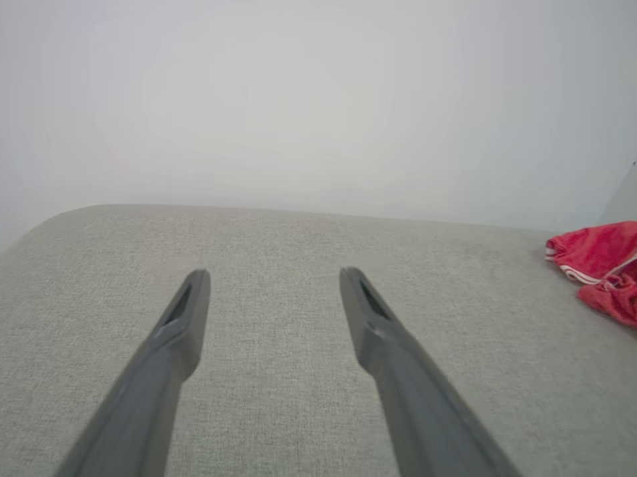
**Question:** How far from the camera would you say the garment at (636, 279) is?
Options: 6.8 cm | 32.8 cm | 15.0 cm
**Answer:** 32.8 cm

**Question:** How far from the camera would you say point (391, 78) is?
Options: 86.4 cm | 135.2 cm | 55.2 cm
**Answer:** 55.2 cm

**Question:** How far from the camera would you say point (553, 189) is?
Options: 70.8 cm | 40.7 cm
**Answer:** 70.8 cm

**Question:** How far from the camera would you say point (570, 93) is?
Options: 61.9 cm | 86.7 cm
**Answer:** 61.9 cm

**Question:** How far from the camera would you say point (36, 426) is?
Options: 18.2 cm | 9.8 cm | 62.6 cm | 33.8 cm
**Answer:** 18.2 cm

